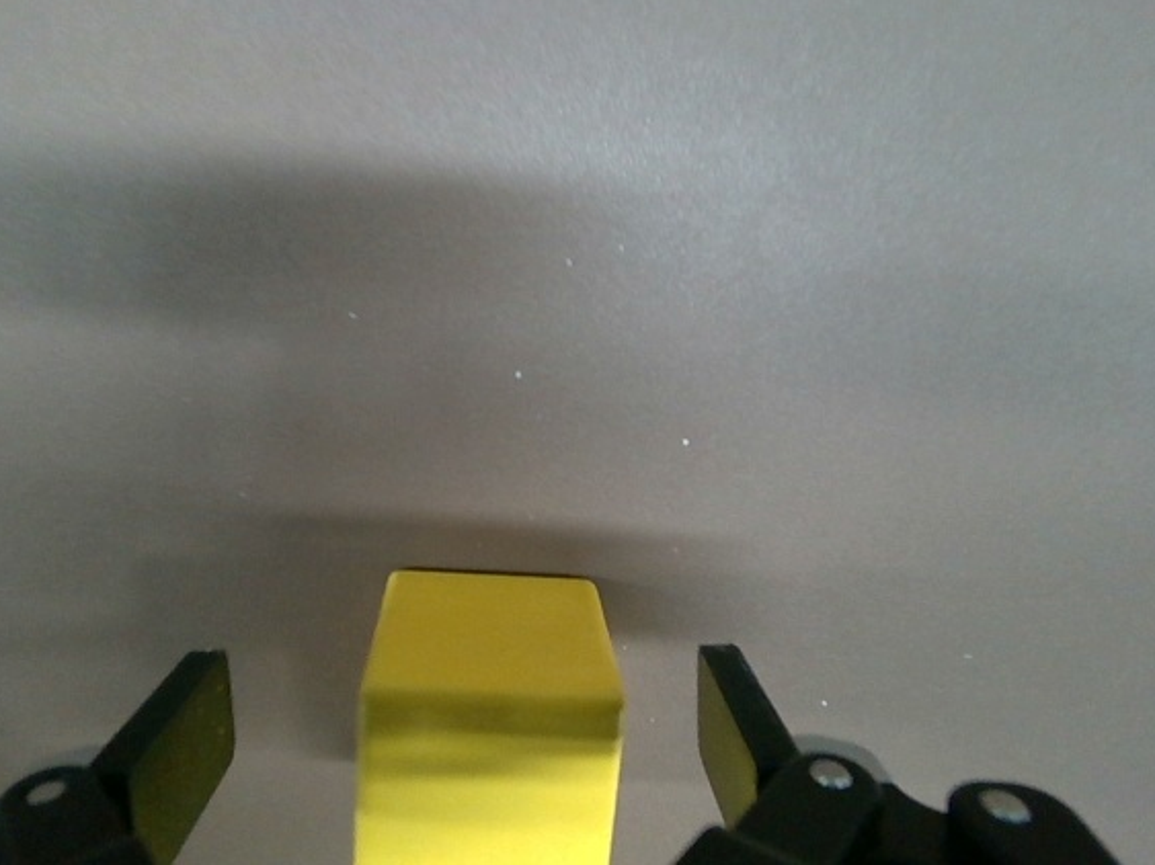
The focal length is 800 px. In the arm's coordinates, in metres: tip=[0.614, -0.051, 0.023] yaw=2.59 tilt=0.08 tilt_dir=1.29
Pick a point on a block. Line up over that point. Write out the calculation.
Block: pixel (495, 710)
Where the gripper would land: (465, 665)
Offset right in the image: about 0.006 m
Offset up in the image: about 0.001 m
Image right, in the arm's axes = (cos(yaw), sin(yaw)) = (cos(2.59), sin(2.59)) = (-0.852, 0.524)
Image up, in the arm's axes = (-sin(yaw), cos(yaw)) = (-0.524, -0.852)
Move = offset right * image right + offset up * image up = 0.006 * (-0.852, 0.524) + 0.001 * (-0.524, -0.852) = (-0.006, 0.002) m
New position = tip + move = (0.614, -0.051) + (-0.006, 0.002) = (0.608, -0.049) m
Distance to move = sqrt((-0.006)^2 + 0.002^2) = 0.006 m
Lined up already (within 0.02 m)? 0.006 < 0.02, so yes
